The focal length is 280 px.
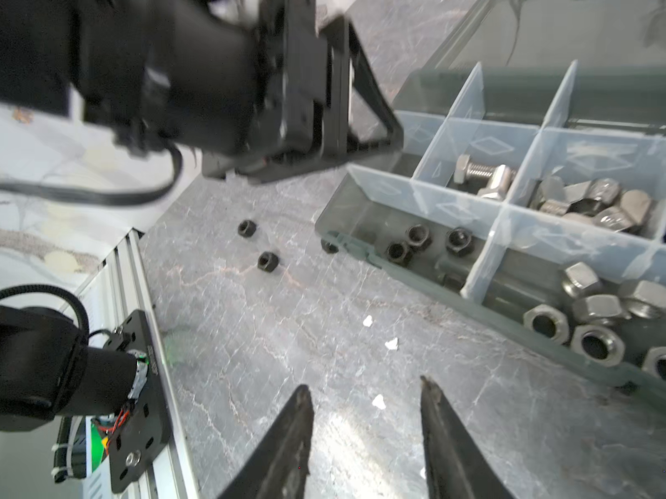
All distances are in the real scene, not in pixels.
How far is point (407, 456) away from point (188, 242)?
16.41 inches

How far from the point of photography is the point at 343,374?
0.797 ft

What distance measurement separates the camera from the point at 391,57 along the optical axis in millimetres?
410

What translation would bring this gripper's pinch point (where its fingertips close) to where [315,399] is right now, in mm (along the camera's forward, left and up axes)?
(151, 23, -72)

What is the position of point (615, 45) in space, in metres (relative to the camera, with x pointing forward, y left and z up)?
(0.229, -0.264, 0.179)

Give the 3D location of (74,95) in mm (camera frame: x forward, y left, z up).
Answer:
(105, 87, 49)

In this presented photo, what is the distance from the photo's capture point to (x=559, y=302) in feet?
0.58

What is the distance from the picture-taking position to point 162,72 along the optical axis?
10.8 centimetres

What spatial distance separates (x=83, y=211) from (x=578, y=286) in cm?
70.0

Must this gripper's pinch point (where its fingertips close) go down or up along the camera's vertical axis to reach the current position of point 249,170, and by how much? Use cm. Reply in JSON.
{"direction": "up", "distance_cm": 8.6}

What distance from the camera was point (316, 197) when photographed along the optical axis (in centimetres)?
35.8

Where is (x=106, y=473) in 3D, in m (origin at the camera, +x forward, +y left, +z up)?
(0.336, 0.237, -0.222)

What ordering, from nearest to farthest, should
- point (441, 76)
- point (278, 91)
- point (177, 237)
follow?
point (278, 91) < point (441, 76) < point (177, 237)

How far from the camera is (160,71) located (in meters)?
0.11

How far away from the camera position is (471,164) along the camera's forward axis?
0.775 ft

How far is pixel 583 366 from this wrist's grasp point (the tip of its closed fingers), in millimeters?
119

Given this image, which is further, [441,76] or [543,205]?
[441,76]

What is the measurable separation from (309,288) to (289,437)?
0.753ft

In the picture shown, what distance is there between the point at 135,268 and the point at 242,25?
0.50 meters

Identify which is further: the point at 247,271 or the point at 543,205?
the point at 247,271

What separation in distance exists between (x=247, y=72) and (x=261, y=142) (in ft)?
0.09

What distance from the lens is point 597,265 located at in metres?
0.16

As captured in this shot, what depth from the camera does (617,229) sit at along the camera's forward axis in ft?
0.51

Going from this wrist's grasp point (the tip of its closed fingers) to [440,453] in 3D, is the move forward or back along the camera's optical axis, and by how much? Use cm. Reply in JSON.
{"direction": "back", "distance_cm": 2.5}

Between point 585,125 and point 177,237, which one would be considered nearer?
point 585,125

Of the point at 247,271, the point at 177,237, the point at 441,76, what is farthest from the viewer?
the point at 177,237

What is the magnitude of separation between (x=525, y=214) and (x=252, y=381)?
0.27 meters
